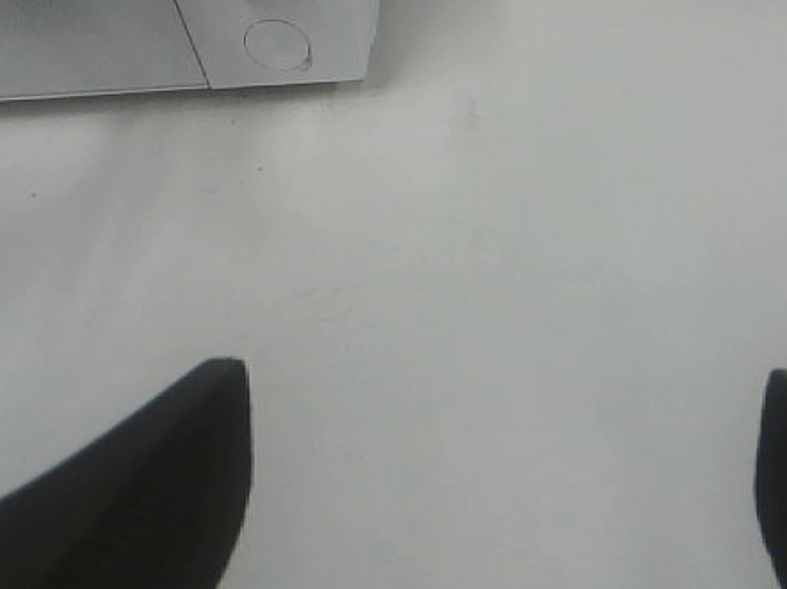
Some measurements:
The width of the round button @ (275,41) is 35 mm.
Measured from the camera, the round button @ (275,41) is 494 mm away.
